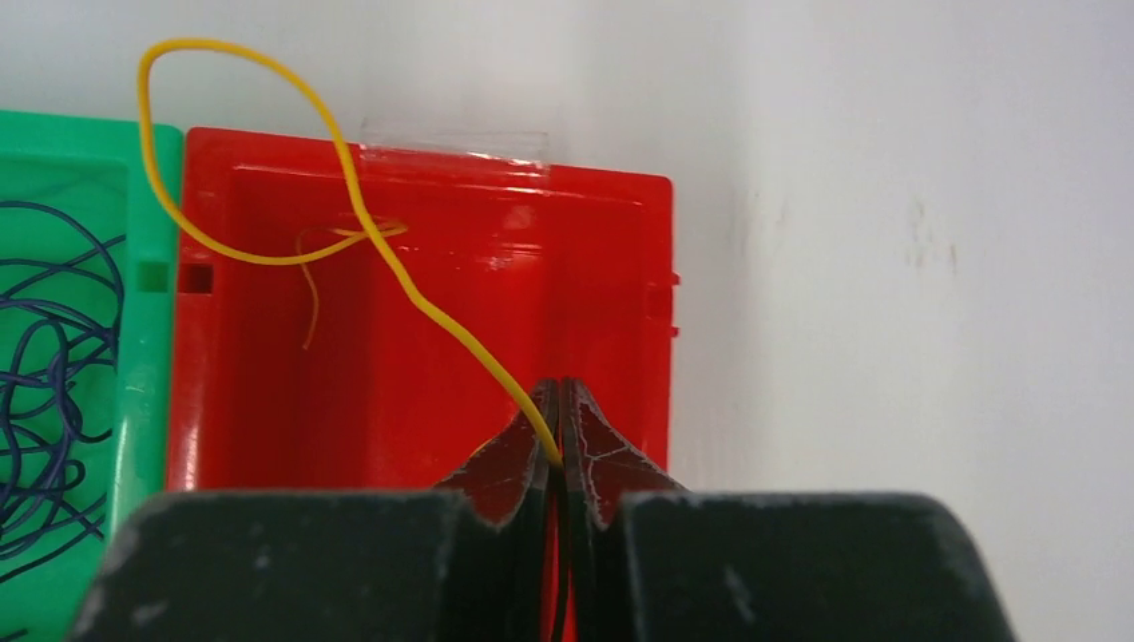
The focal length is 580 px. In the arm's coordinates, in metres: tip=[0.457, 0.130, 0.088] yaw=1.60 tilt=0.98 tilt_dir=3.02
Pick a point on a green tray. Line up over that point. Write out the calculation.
Green tray: pixel (68, 157)
Spot straight below the gripper: (516, 381)
Error right in the picture ≈ -0.111 m
Error up in the picture ≈ 0.051 m
Picture right, in the arm's axes = (cos(yaw), sin(yaw)) = (cos(1.60), sin(1.60)) = (-0.029, 1.000)
Picture up, in the arm's axes = (-sin(yaw), cos(yaw)) = (-1.000, -0.029)
Move = error right × picture right + error up × picture up = -0.111 × (-0.029, 1.000) + 0.051 × (-1.000, -0.029) = (-0.048, -0.112) m
Target = tip + move = (0.457, 0.130) + (-0.048, -0.112) = (0.409, 0.018) m
Distance to move = √((-0.048)² + (-0.112)²) = 0.122 m
Already lined up (within 0.02 m)? 0.122 ≥ 0.02, so no
